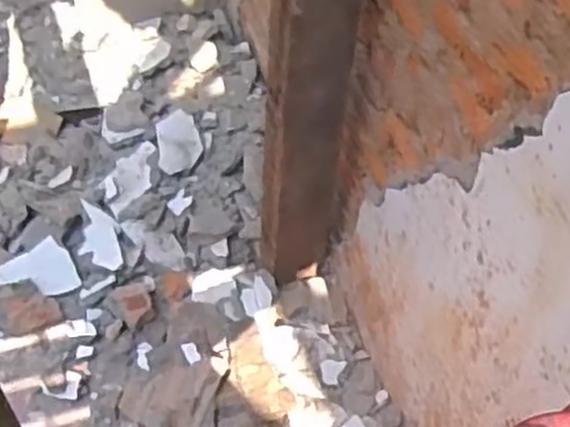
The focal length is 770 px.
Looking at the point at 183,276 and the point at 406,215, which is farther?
the point at 183,276

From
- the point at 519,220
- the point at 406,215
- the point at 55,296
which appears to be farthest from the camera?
the point at 55,296

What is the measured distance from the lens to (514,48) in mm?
879

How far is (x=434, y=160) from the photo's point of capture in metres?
1.090

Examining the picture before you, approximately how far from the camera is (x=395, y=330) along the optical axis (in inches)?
52.33

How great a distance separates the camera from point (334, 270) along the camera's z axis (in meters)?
1.579

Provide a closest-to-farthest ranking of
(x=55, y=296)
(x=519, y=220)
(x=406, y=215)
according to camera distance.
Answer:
(x=519, y=220) → (x=406, y=215) → (x=55, y=296)

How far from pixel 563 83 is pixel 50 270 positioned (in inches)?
45.17

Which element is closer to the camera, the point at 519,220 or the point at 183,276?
the point at 519,220

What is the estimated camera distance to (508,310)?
963mm

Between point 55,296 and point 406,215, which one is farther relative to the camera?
point 55,296

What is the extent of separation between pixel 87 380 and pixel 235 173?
553 millimetres

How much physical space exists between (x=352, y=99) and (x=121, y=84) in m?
0.762

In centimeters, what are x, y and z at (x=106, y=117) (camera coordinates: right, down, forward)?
(-42.8, -22.7, 185.4)

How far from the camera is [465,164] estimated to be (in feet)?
3.317

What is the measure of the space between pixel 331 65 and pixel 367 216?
11.44 inches

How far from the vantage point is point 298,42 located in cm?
112.9

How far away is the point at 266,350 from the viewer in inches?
57.43

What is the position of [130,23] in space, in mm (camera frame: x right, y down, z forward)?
(-405, -492, 2036)

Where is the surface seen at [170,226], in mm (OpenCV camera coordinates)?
(-250, 32, 1679)

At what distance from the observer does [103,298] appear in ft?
5.247

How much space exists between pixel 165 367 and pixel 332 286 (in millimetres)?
379

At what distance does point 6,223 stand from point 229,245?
492mm
